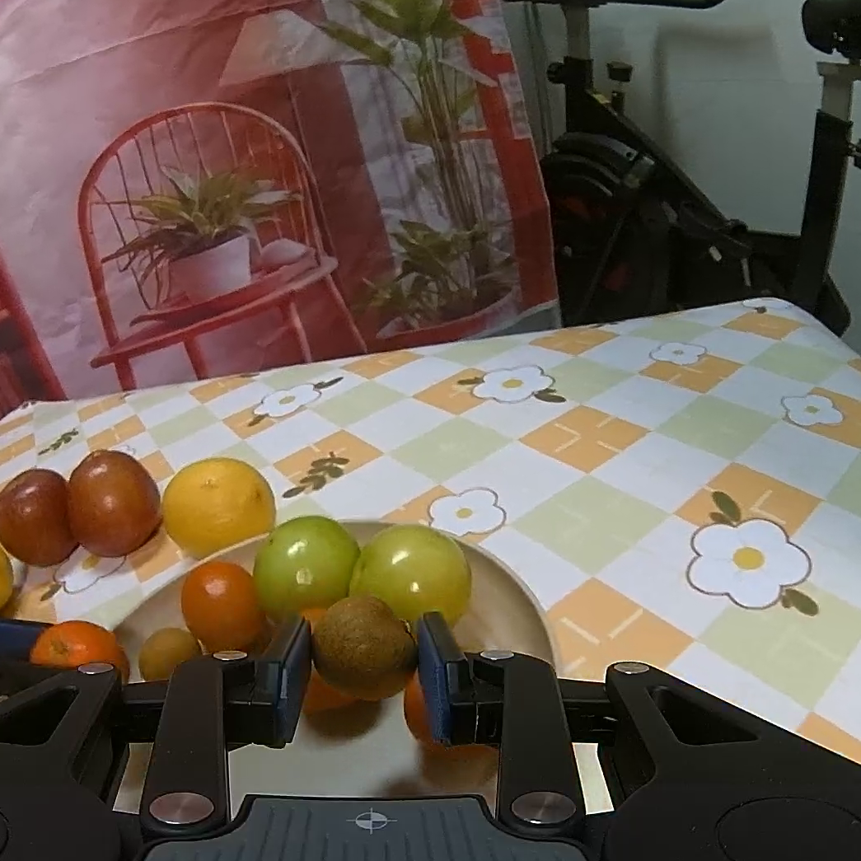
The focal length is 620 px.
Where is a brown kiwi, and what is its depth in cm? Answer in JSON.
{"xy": [362, 645], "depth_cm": 13.4}
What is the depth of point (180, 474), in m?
0.312
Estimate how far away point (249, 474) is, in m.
0.308
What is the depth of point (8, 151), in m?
0.733
